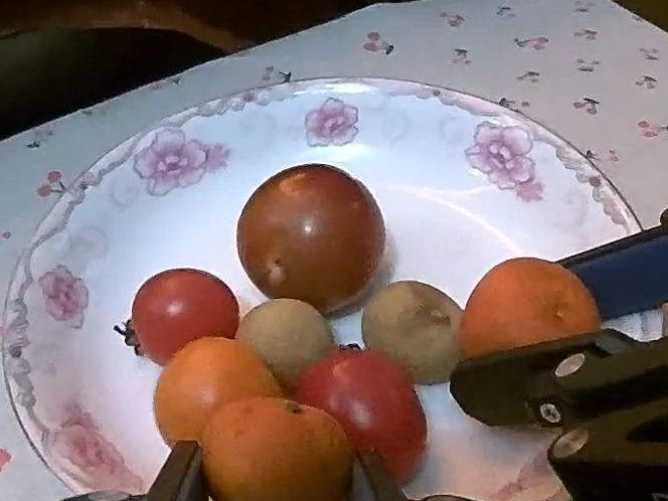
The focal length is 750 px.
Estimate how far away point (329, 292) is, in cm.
20.5
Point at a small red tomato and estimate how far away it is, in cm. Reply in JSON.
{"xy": [180, 306], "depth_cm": 19.6}
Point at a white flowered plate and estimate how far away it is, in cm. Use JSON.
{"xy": [471, 184], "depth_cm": 24.3}
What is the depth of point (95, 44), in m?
0.354
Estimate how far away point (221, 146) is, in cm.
25.8
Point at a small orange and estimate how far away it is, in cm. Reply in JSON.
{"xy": [526, 302], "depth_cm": 17.0}
